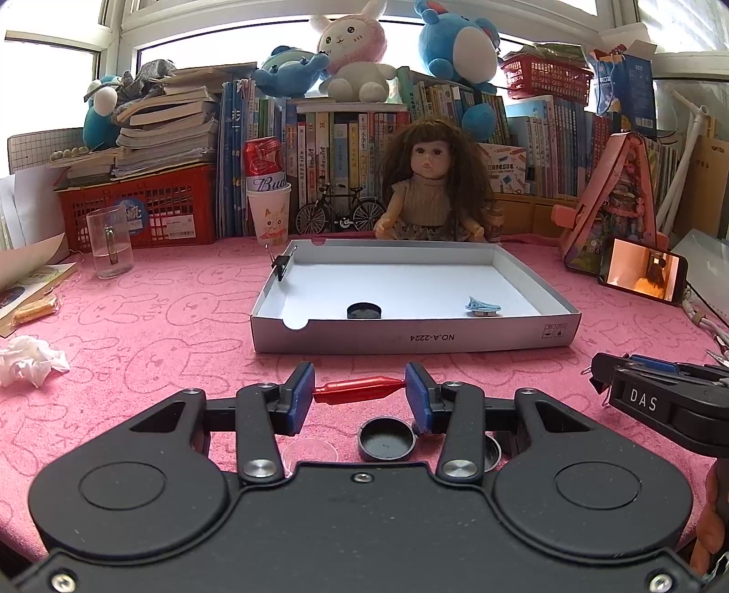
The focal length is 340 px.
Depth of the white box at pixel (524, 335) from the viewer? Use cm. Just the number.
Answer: 27.8
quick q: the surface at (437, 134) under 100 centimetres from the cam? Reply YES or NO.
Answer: YES
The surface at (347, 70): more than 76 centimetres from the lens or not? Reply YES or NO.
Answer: NO
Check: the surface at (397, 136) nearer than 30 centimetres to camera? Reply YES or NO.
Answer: NO
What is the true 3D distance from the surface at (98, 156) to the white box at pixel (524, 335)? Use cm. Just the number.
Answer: 72.4
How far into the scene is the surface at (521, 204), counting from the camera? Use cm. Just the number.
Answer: 62.1
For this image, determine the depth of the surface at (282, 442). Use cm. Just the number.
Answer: 19.1
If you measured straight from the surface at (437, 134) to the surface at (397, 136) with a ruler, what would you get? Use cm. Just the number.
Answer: 7.0
